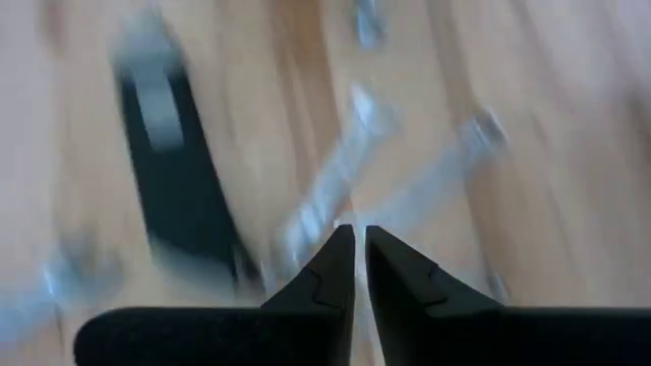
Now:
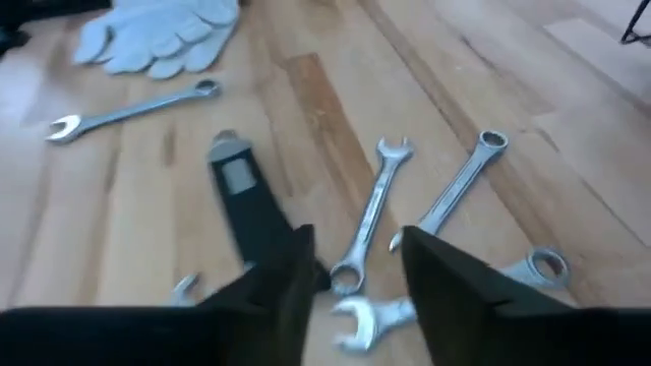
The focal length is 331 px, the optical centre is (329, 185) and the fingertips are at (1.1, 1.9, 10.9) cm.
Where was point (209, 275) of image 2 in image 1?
[105, 234]
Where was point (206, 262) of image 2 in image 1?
[102, 218]
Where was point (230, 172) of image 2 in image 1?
[150, 110]
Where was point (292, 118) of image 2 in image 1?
[253, 20]
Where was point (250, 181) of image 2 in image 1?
[181, 133]
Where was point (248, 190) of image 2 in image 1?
[176, 153]
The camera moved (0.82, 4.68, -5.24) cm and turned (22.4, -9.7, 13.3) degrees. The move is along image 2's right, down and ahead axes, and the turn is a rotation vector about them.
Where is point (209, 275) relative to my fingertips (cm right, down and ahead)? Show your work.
In image 1: (105, 234)
Lens distortion: small
Without the rotation = (105, 234) rotated by (-22.4, 9.7, -13.3) degrees = (182, 420)
Shift in y = 420 - 275 = 145 px
Pixels from centre = 420 - 185 = 235 px
Depth = (focal length * move down - pixels from centre * move ahead) / shift = (331 * 4.68 - 235 * (-5.24)) / 145 = (1549.08 - (-1231.4)) / 145 = 2780.48 / 145 = 19.2 cm
Right of the camera ≈ -7.1 cm
Down from the camera ≈ 5.3 cm
From the fingertips = (right, down, depth) - fingertips = (-7.1, 5.3, 19.2) - (1.1, 1.9, 10.9) = (-8.2, 3.4, 8.3) cm
Between the fingers? no
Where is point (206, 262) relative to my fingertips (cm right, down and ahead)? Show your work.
In image 1: (102, 218)
Lens distortion: small
Without the rotation = (102, 218) rotated by (-22.4, 9.7, -13.3) degrees = (179, 401)
Shift in y = 401 - 262 = 139 px
Pixels from centre = 401 - 185 = 216 px
Depth = (focal length * move down - pixels from centre * move ahead) / shift = (331 * 4.68 - 216 * (-5.24)) / 139 = (1549.08 - (-1131.84)) / 139 = 2680.92 / 139 = 19.3 cm
Right of the camera = (x - centre x) * depth / focal length = (206 - 329) * 19.3 / 331 = -7.2 cm
Down from the camera = (y - centre y) * depth / focal length = (262 - 185) * 19.3 / 331 = 4.5 cm
From the fingertips = (right, down, depth) - fingertips = (-7.2, 4.5, 19.3) - (1.1, 1.9, 10.9) = (-8.3, 2.6, 8.4) cm
Between the fingers? no
